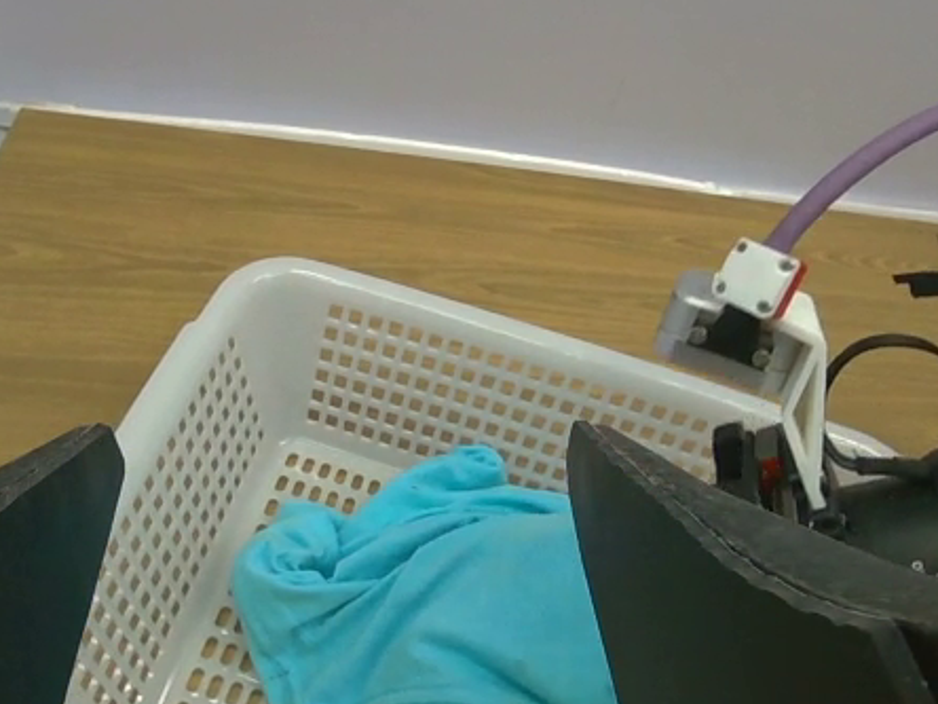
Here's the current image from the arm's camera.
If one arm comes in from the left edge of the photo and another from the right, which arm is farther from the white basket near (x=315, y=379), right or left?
Right.

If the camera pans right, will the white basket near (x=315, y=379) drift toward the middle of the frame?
No.

